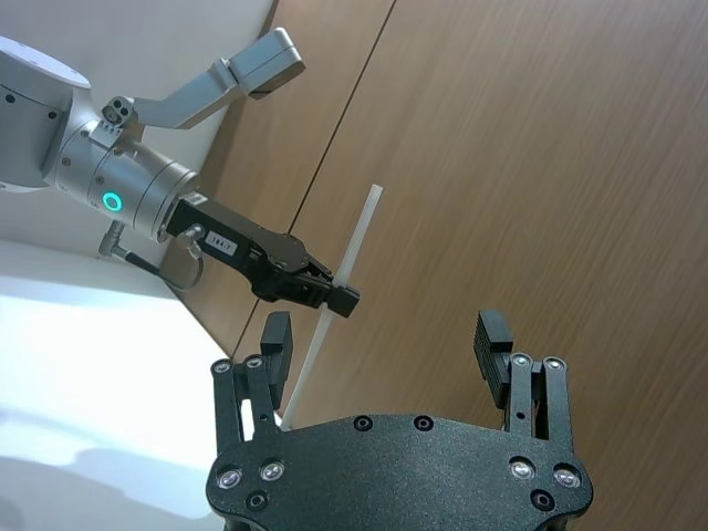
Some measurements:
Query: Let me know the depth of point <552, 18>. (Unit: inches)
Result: Approximately 18.9 inches.
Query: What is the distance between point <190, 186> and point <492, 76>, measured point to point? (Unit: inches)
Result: I'd say 15.3 inches.
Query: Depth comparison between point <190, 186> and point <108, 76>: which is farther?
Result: Farther: point <108, 76>
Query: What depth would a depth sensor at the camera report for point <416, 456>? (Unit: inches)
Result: It's about 4.3 inches away.
